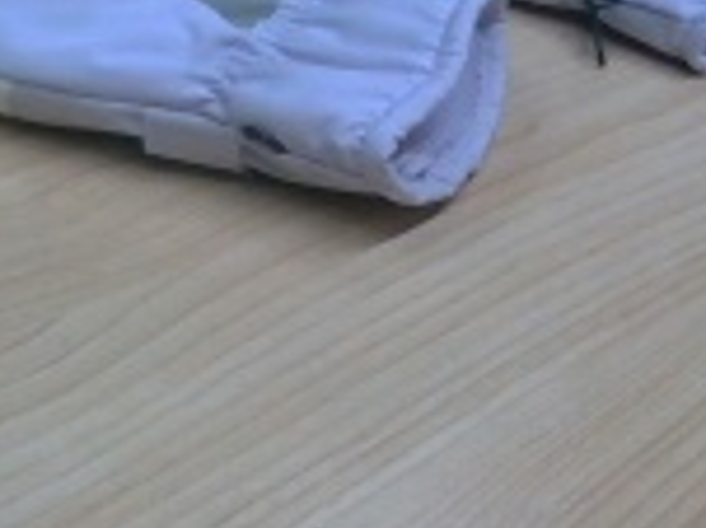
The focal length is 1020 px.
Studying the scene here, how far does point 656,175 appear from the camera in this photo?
285 mm

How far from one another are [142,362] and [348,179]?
6.9cm

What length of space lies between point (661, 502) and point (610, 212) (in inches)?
4.13

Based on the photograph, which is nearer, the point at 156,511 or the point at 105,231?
the point at 156,511

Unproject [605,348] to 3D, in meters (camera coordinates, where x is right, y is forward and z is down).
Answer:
(0.055, 0.217, 0.018)

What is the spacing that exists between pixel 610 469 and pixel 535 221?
0.089 m

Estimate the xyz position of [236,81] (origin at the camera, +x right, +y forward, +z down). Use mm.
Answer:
(-28, 252, -44)

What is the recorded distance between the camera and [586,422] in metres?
0.196

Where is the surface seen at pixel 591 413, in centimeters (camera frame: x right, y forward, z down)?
(4.7, 19.8, 3.0)

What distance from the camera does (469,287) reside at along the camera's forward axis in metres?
0.234

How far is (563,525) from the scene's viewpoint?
173 mm

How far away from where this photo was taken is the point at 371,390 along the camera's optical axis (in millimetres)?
201

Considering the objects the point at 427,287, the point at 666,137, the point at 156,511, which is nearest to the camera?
the point at 156,511

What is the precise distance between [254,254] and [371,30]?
81mm

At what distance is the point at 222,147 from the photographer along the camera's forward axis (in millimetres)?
257

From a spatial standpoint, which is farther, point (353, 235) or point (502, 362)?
point (353, 235)

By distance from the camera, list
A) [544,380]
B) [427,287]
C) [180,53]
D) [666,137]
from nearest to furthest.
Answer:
[544,380] < [427,287] < [180,53] < [666,137]

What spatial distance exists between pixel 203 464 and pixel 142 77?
0.375 ft

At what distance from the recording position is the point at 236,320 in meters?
0.218

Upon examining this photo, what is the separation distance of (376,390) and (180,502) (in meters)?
0.047

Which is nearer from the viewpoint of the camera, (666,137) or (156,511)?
(156,511)

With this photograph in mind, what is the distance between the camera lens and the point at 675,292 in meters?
0.236

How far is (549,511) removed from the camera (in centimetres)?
17.6
